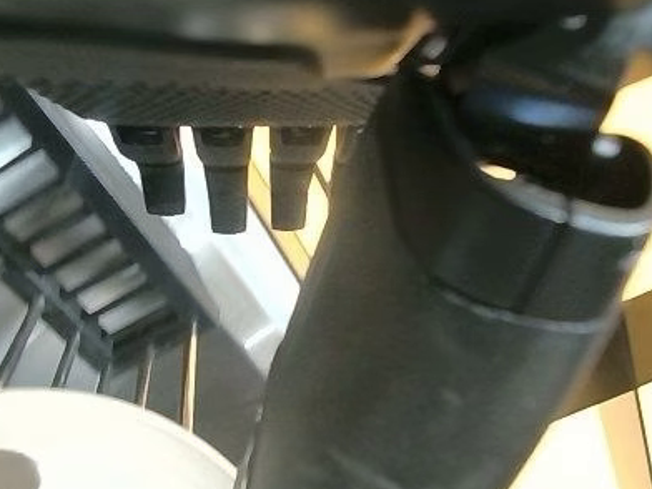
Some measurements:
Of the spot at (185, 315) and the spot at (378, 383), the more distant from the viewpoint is the spot at (185, 315).
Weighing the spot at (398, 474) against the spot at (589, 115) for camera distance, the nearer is the spot at (589, 115).
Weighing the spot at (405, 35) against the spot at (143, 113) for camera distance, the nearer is the spot at (405, 35).
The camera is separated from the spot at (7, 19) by 50 millimeters.
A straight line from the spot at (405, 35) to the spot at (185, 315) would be 277 millimeters long.
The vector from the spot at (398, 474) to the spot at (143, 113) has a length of 75 millimeters.
